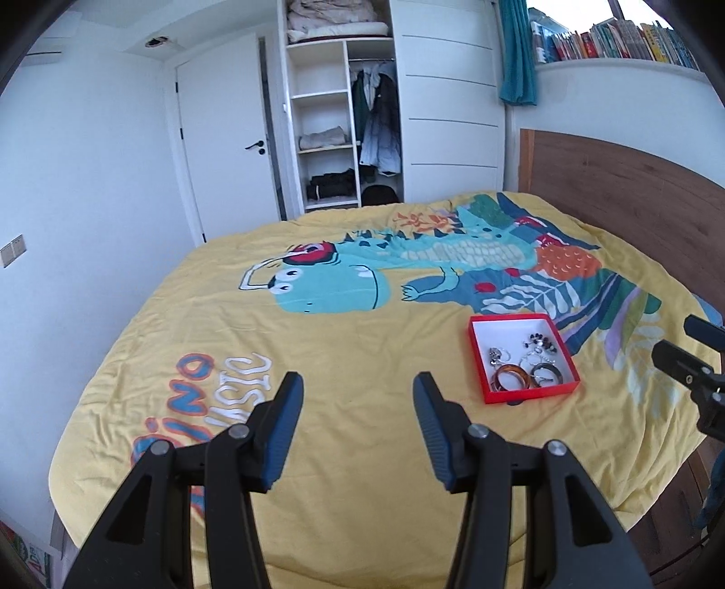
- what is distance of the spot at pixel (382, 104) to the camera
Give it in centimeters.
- Maybe 138.8 cm.
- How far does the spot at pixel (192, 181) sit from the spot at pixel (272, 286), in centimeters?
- approx 194.0 cm
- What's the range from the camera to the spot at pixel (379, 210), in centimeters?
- Its depth is about 133.3 cm.
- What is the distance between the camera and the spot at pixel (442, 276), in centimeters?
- About 78.2 cm from the camera.
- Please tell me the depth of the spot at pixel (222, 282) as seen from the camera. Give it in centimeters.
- Depth: 88.8 cm.
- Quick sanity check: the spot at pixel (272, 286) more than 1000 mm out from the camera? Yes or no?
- No
